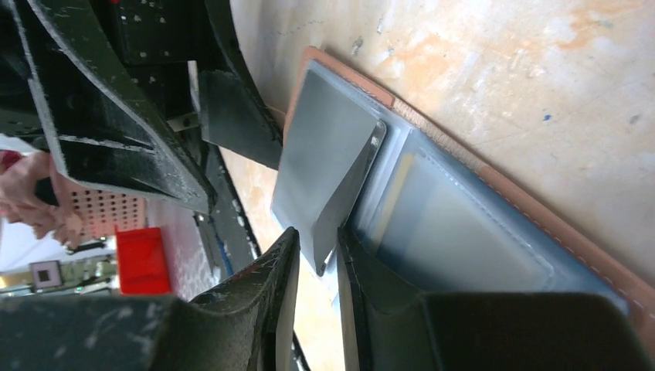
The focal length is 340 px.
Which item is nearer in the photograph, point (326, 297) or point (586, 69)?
point (586, 69)

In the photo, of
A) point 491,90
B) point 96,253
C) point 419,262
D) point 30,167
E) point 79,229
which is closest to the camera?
point 491,90

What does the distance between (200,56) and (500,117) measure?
175 millimetres

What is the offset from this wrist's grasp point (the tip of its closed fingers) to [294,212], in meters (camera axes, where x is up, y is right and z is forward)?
(0.008, -0.013, 0.021)

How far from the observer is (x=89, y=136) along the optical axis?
15.6cm

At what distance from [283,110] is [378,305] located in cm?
15.6

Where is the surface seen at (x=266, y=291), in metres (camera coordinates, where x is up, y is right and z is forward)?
(-0.025, -0.015, 0.079)

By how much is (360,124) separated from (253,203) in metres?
0.15

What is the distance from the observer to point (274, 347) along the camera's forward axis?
0.08 m

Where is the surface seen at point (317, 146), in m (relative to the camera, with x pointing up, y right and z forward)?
(0.019, -0.005, 0.151)

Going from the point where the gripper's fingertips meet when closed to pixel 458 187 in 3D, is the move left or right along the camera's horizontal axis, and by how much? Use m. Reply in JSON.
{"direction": "right", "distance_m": 0.044}

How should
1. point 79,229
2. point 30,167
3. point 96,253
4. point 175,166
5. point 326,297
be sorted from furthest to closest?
point 96,253
point 79,229
point 30,167
point 326,297
point 175,166

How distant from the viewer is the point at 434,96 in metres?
0.11

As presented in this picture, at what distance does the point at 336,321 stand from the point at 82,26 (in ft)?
0.57

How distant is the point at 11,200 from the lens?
2.331 feet

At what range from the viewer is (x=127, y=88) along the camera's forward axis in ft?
0.46

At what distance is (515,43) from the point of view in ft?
0.28

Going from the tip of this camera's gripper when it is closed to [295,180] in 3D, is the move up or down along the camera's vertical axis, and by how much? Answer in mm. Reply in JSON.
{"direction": "up", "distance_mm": 24}

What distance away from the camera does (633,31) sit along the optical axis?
0.222 feet

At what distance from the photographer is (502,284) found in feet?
0.31

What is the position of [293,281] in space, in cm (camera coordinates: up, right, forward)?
(-3.7, -1.3, 13.1)

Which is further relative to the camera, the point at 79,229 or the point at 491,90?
the point at 79,229

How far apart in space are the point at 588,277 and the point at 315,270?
0.371 ft

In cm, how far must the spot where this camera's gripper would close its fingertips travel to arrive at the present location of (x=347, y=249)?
3.7

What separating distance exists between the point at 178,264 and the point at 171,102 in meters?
0.39

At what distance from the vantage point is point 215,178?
0.33m

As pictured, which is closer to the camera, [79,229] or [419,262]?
[419,262]
